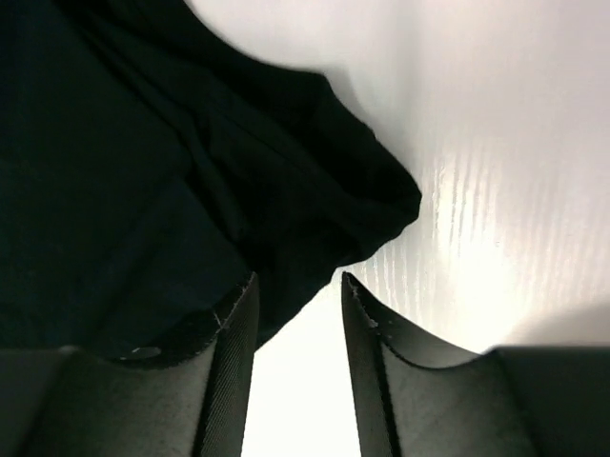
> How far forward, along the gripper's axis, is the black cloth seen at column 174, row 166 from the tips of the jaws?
Roughly 0.061 m.
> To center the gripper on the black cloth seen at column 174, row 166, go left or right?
Left.
